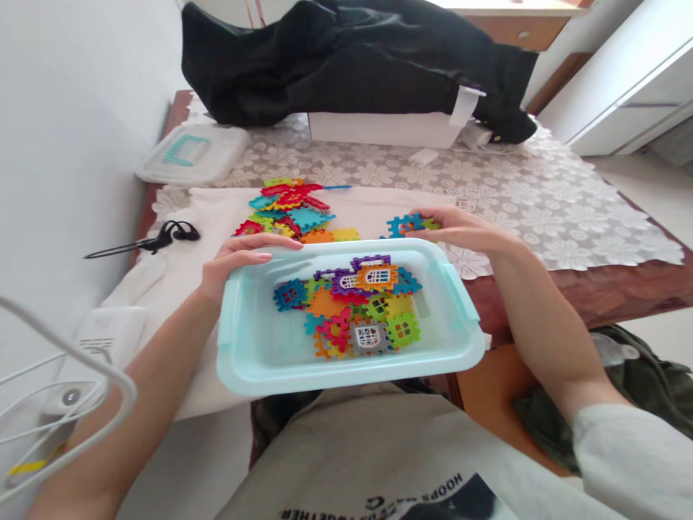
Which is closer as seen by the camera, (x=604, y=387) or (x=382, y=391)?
(x=604, y=387)

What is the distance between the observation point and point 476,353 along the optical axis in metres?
0.206

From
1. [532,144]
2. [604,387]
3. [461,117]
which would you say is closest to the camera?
[604,387]

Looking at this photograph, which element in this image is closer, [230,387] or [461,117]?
[230,387]

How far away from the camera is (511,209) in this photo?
471mm

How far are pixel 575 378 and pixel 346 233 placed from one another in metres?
0.397

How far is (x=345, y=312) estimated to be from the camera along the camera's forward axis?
0.294 meters

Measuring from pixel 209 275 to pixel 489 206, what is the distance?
1.715 ft

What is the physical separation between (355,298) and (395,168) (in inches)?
16.35

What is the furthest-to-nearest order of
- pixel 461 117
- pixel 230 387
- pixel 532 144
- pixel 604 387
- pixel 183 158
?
1. pixel 532 144
2. pixel 183 158
3. pixel 461 117
4. pixel 604 387
5. pixel 230 387

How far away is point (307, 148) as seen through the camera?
53.2 centimetres

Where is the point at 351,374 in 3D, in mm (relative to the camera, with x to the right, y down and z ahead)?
(5, 126, 193)

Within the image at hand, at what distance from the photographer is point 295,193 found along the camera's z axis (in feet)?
1.318

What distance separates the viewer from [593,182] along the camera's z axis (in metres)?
0.536

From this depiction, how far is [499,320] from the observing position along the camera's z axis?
359 millimetres

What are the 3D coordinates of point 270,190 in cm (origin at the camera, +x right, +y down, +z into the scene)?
(-13.7, -16.7, 41.0)

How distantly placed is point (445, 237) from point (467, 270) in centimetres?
13.7

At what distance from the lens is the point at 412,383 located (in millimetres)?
516

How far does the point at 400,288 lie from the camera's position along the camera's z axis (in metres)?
0.288

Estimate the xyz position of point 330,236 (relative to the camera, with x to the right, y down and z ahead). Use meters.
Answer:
(-0.026, -0.051, 0.375)

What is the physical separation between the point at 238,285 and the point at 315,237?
0.581 feet

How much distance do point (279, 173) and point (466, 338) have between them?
0.502 meters

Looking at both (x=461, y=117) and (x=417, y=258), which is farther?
(x=461, y=117)
